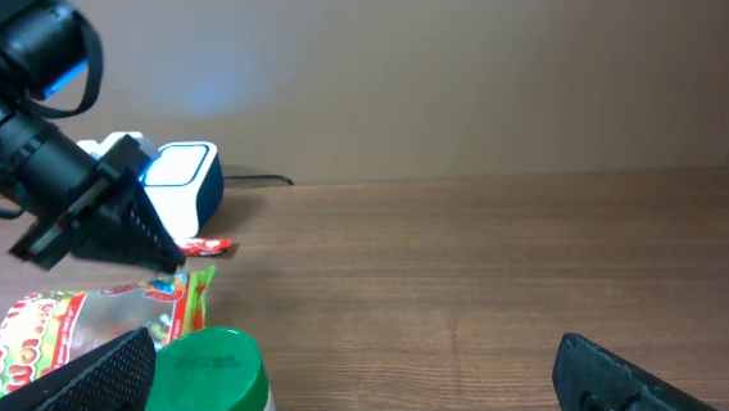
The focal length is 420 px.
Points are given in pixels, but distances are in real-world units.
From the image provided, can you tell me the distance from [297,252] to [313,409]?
205 mm

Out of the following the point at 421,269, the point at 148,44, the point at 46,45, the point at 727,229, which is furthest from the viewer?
the point at 148,44

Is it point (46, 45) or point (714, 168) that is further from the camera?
point (714, 168)

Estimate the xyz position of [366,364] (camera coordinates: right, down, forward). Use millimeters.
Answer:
(1, 122, 323)

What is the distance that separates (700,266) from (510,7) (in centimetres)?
35.6

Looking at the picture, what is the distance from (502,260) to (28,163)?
0.406 m

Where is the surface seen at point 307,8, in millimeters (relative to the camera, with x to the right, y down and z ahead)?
(-73, -250, 521)

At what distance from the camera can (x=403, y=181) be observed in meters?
0.625

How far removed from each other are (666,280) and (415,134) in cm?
34.0

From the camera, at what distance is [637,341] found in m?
0.331

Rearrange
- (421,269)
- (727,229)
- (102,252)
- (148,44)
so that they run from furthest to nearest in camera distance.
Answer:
(148,44) > (727,229) > (421,269) > (102,252)

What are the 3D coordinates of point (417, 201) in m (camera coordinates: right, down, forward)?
(0.072, -0.006, 0.566)

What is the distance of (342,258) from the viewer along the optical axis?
1.487 ft

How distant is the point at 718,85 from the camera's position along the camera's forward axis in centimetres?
55.8

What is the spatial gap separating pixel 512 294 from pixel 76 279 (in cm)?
45.5

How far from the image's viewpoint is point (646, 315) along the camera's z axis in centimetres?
35.6

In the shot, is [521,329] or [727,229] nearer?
[521,329]

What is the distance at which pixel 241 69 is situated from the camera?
0.560 m

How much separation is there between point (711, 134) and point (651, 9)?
0.680 feet

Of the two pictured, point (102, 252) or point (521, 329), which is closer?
point (102, 252)

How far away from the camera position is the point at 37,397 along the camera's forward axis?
0.062 meters

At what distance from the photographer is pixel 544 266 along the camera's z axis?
1.388 ft

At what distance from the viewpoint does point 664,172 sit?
23.80 inches
